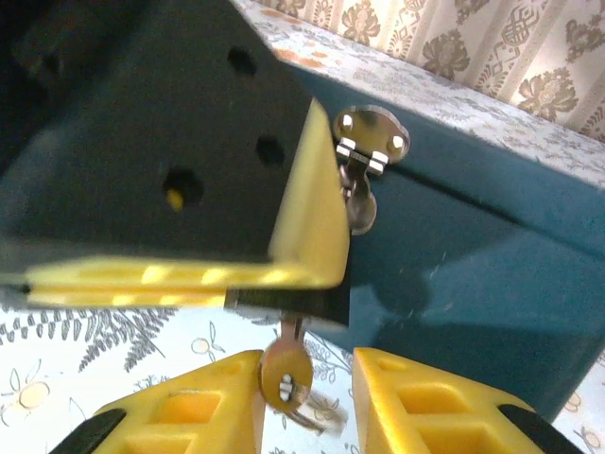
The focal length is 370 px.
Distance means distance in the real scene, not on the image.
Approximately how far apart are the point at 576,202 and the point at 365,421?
0.075 meters

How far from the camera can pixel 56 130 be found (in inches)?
1.76

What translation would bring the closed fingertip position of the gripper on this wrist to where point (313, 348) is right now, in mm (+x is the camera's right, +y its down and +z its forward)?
(3, 25, 91)

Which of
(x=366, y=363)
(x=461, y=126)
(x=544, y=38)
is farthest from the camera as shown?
(x=544, y=38)

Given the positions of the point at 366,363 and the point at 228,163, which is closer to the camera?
the point at 228,163

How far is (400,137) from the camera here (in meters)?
0.105

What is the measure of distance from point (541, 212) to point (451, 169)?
0.083 ft

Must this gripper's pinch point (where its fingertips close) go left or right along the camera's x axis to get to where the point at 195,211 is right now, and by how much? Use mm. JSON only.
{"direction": "left", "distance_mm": 17}

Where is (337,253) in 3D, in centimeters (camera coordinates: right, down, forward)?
(0.7, 0.6, 8.4)

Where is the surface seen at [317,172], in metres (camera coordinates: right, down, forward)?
(0.002, -0.010, 0.070)

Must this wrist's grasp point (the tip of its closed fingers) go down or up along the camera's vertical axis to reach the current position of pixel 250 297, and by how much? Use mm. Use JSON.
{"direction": "up", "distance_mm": 20}

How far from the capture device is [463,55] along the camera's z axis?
0.501 meters

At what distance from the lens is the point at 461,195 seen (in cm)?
10.4

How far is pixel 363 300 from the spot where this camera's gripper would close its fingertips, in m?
0.034

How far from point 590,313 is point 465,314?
3.1cm

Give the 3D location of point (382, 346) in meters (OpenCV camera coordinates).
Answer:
(0.025, 0.039, 0.121)

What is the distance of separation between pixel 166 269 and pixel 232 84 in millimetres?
32

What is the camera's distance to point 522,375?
4.12 inches

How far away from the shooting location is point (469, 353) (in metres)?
0.110

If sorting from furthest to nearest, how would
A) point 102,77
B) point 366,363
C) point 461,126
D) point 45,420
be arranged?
point 461,126
point 45,420
point 366,363
point 102,77

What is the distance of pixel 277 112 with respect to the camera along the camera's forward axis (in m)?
0.066

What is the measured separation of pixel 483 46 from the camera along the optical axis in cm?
48.3

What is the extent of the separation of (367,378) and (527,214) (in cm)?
6.2

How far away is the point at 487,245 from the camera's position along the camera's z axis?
0.103 m

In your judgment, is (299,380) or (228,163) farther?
(299,380)

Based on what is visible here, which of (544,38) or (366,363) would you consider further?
(544,38)
